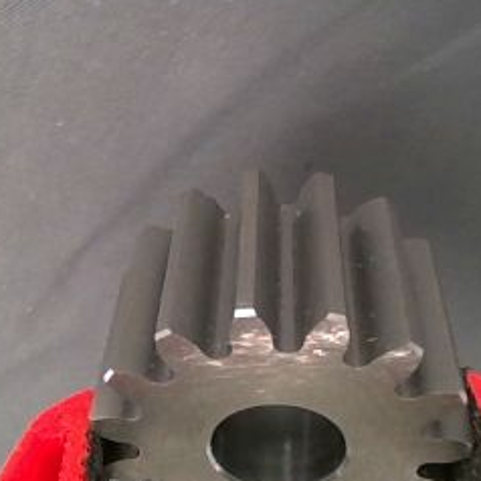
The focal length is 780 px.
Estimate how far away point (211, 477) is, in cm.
9.0
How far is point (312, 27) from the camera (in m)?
0.157
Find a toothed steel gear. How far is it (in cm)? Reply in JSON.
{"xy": [283, 387], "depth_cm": 8.1}
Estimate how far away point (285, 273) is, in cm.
8.5
